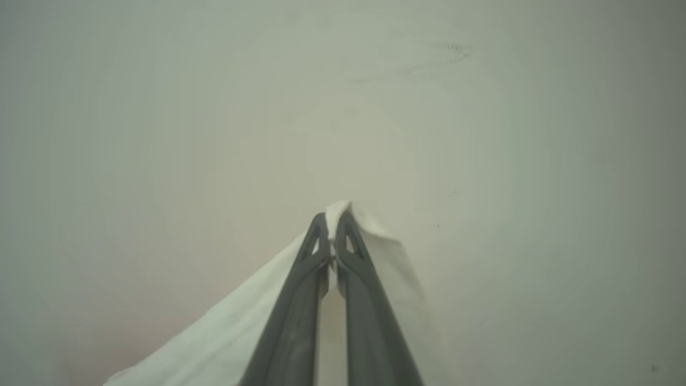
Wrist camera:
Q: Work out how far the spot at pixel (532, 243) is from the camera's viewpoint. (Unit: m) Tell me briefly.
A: Close to 0.285 m.
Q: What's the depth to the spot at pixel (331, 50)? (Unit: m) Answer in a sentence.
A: It's about 0.297 m away.
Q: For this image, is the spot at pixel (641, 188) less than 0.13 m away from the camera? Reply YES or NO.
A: NO
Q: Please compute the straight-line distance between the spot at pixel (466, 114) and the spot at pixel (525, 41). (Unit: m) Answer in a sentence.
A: My estimate is 0.092 m.
